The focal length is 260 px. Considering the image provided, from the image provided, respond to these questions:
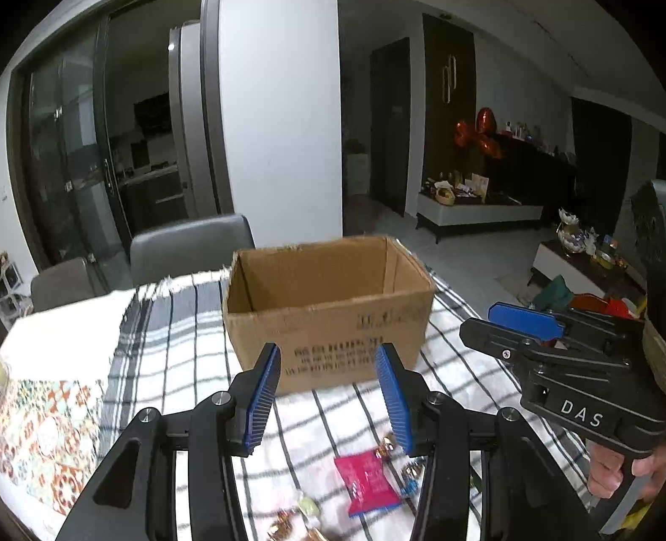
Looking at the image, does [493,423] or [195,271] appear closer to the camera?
[493,423]

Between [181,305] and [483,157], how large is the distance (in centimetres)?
285.2

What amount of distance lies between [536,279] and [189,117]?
2.664 m

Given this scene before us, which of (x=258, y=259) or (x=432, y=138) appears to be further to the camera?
(x=432, y=138)

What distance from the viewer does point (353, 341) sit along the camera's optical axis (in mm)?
281

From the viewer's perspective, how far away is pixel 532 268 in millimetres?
1623

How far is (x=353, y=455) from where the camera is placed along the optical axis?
248 millimetres

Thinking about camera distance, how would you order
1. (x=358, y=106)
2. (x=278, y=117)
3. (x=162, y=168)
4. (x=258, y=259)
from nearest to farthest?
(x=258, y=259)
(x=278, y=117)
(x=162, y=168)
(x=358, y=106)

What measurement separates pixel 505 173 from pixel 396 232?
155.7cm

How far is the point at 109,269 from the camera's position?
1.238 meters

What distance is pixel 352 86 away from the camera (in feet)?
9.424

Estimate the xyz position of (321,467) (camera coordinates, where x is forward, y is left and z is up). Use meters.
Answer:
(0.235, 0.012, -0.226)

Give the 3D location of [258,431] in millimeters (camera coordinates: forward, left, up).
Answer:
(74, 26, -55)

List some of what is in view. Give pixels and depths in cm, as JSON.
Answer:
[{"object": "pink snack packet", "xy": [367, 482], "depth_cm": 20.2}, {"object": "counter", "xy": [171, 334], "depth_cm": 41.2}, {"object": "open cardboard box", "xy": [327, 309], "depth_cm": 24.9}]

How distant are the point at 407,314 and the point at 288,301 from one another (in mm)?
203

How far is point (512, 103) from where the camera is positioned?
2040 millimetres

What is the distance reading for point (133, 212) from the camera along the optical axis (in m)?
2.598

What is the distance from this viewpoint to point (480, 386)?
31.4 cm
